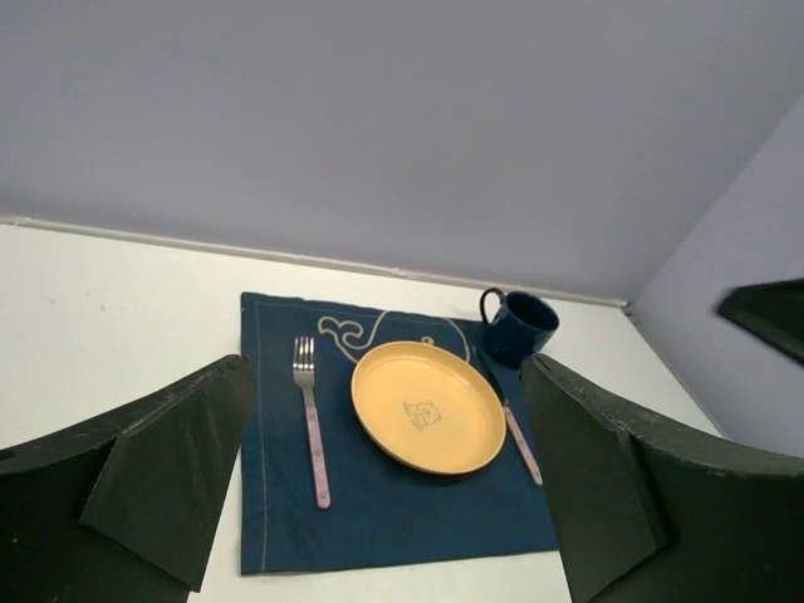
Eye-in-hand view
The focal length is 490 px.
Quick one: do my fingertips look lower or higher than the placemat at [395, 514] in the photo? Higher
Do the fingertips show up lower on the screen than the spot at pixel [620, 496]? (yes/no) No
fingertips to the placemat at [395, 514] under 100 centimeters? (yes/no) Yes
